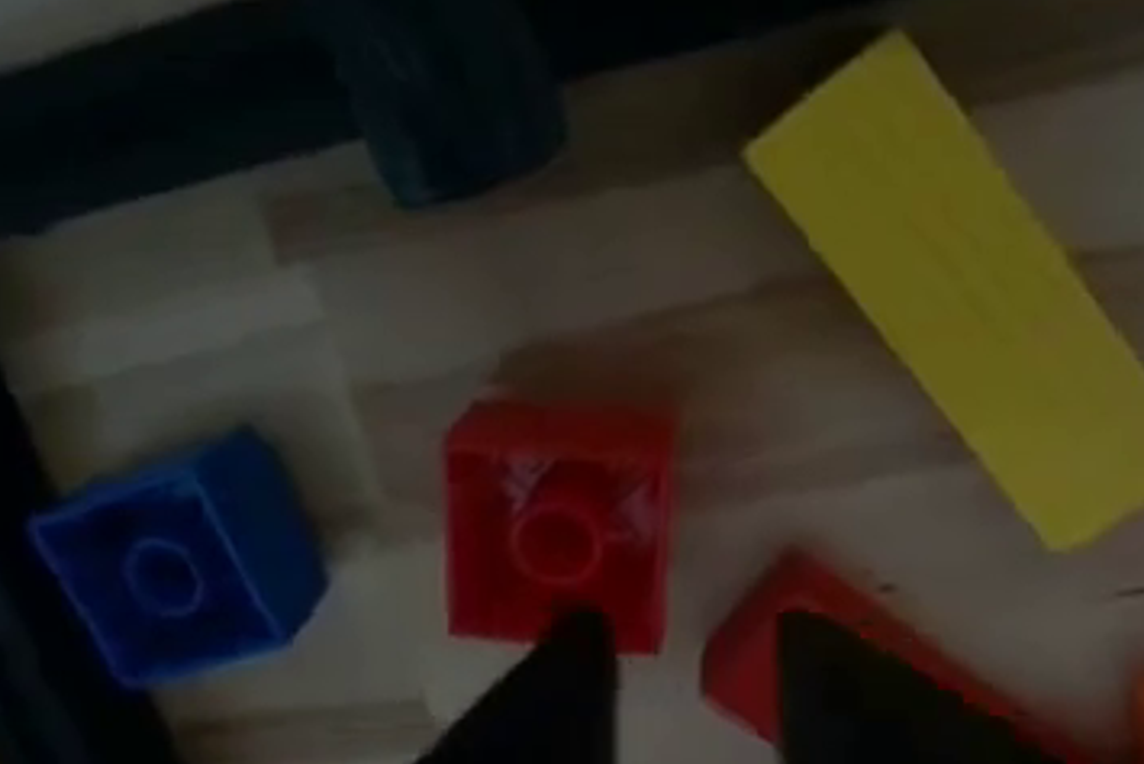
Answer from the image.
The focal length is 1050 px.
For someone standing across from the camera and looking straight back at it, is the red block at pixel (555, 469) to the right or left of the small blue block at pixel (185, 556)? left
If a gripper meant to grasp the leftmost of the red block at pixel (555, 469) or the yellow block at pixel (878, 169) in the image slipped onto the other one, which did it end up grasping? the yellow block
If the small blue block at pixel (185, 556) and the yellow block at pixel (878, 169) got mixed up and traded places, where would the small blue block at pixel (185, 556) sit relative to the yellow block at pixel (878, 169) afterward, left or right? right
